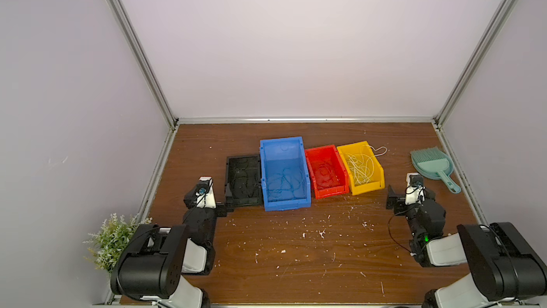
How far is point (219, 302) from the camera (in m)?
0.79
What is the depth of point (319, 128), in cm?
121.2
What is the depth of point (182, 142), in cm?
118.8
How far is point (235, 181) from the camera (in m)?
1.04
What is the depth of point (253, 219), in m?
0.94
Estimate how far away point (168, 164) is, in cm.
110.5
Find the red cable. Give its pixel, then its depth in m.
(325, 176), 1.054 m
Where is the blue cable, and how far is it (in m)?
(289, 183), 1.037 m
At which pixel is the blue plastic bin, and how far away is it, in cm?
(285, 173), 106.5 cm
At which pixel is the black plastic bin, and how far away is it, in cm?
(244, 188), 102.5 cm
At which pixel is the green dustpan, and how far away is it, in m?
(427, 162), 1.076 m
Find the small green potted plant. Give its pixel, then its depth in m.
(106, 243), 0.722 m
